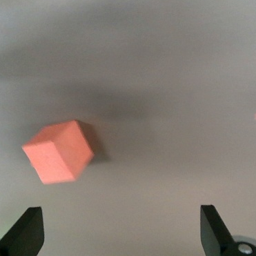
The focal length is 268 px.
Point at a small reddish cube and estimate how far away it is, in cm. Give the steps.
Location: (59, 154)
Opposite edges: (33, 166), (86, 140)
Size in the image = √((86 - 33)² + (166 - 140)²) = 59 px
Real size ≈ 7.8 cm
Depth = focal length · real size / size in the image = 268 · 7.8 / 59 = 35.4 cm
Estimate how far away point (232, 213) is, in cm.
39.4
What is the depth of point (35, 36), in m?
0.349
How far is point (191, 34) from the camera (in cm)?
30.0
